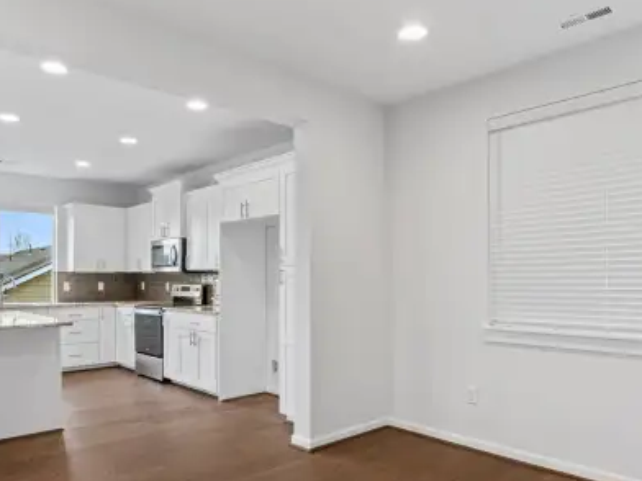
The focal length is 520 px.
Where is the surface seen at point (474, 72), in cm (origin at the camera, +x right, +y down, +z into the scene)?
(107, -118, 391)

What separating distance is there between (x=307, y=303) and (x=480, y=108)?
191 centimetres

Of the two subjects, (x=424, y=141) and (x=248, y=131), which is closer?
(x=424, y=141)

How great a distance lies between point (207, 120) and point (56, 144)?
6.27 ft

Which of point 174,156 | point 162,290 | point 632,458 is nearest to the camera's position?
point 632,458

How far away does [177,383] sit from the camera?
5951 millimetres

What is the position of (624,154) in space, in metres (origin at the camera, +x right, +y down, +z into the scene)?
(1.81, -0.50, 3.32)

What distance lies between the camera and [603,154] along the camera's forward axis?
134 inches

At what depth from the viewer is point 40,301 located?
7.10 m

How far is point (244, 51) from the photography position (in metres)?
3.44

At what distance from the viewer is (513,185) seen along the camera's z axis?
150 inches

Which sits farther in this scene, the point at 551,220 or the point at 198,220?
the point at 198,220

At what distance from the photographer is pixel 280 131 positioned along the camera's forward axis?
5.17 m

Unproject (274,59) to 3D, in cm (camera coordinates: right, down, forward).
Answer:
(-32, -120, 357)

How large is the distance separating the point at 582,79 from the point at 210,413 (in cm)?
398

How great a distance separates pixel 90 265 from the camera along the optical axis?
23.7 ft

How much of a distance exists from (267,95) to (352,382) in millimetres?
2269

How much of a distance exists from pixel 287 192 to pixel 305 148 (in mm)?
865

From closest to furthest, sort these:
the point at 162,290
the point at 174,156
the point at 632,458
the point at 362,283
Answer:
the point at 632,458 < the point at 362,283 < the point at 174,156 < the point at 162,290

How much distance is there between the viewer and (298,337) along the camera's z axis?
13.0 ft

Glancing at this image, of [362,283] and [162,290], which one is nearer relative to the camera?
[362,283]

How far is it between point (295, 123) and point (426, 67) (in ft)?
3.23

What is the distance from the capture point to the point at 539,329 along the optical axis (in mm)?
3590
